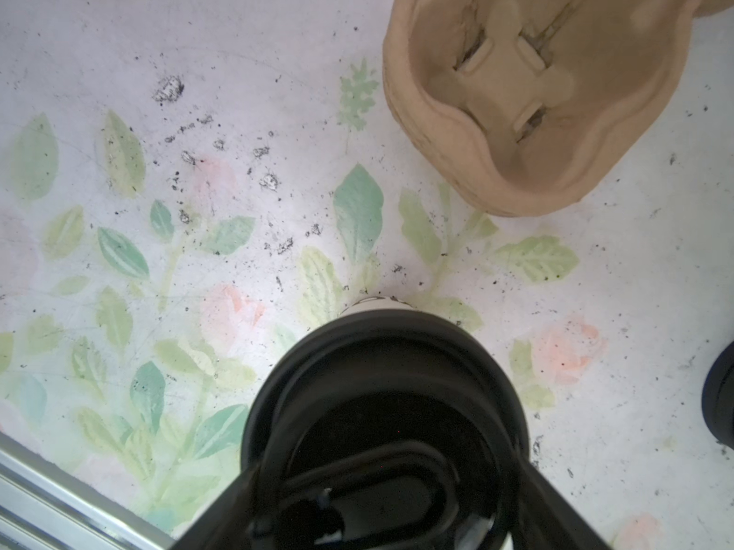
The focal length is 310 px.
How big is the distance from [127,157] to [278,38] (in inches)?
4.28

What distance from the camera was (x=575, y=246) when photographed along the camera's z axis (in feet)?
0.62

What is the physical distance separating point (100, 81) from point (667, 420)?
411mm

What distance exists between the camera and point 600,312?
19.4 centimetres

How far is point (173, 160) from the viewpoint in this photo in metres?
0.20

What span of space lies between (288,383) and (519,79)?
17.1 centimetres

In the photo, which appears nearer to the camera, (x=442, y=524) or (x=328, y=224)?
(x=442, y=524)

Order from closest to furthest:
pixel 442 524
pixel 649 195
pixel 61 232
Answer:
pixel 442 524, pixel 649 195, pixel 61 232

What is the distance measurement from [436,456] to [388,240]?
0.13 metres

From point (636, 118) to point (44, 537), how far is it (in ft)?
1.43

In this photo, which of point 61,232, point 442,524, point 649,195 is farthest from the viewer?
point 61,232

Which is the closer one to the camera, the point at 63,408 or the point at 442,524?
the point at 442,524

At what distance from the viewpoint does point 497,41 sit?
0.16 metres

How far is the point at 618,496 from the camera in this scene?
8.30 inches

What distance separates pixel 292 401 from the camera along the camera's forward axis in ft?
0.27

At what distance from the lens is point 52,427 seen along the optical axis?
0.737 feet

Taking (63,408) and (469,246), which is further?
(63,408)

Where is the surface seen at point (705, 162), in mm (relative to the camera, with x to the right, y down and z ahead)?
(206, -64, 179)

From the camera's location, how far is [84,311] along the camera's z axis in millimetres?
212

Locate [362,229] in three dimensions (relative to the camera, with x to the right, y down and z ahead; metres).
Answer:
(-0.002, -0.026, 0.196)

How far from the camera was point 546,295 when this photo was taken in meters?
0.20

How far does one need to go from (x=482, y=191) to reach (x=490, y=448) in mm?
92

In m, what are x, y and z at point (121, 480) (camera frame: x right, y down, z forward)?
(-0.173, 0.137, 0.228)
